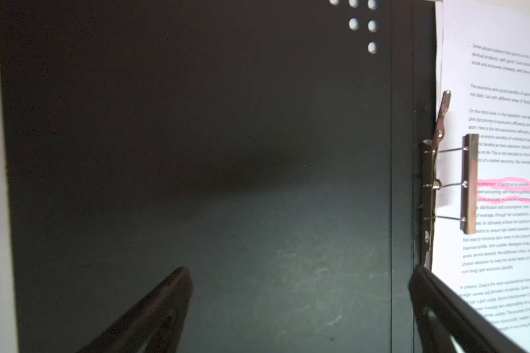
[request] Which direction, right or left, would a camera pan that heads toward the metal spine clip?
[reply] right
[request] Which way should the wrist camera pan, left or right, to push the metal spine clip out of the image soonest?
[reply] left
